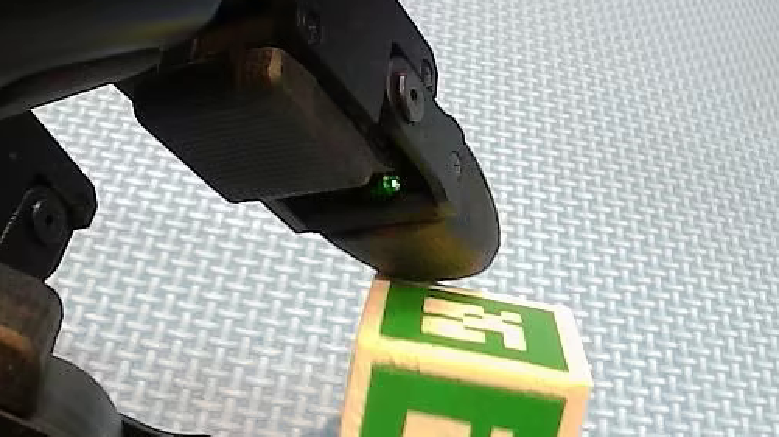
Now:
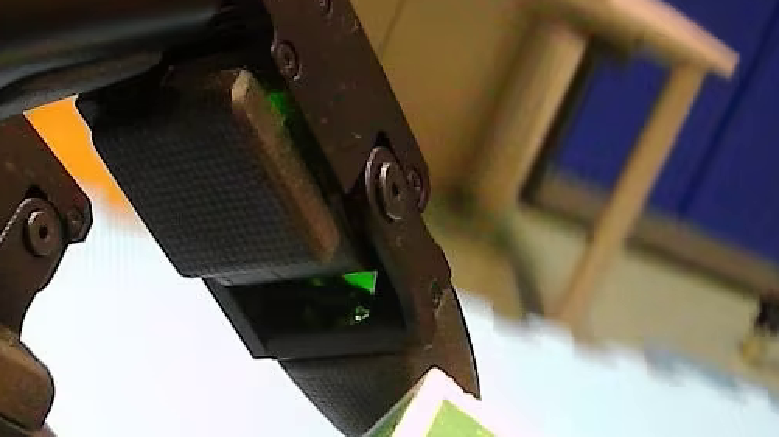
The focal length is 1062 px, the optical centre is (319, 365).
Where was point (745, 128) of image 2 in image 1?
out of view
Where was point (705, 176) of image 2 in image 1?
out of view
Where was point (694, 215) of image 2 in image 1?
out of view
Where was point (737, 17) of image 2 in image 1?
out of view
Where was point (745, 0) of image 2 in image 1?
out of view
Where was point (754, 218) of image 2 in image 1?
out of view
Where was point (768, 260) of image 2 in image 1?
out of view
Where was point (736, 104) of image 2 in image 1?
out of view
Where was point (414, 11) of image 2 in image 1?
out of view
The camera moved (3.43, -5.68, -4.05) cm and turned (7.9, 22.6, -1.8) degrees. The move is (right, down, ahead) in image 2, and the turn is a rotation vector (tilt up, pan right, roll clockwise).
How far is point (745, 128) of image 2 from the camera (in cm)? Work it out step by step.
Same point in image 1: out of view, so can't triangulate
Depth ~ 227.1 cm
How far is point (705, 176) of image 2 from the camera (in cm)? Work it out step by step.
Same point in image 1: out of view, so can't triangulate
Depth ~ 233.0 cm
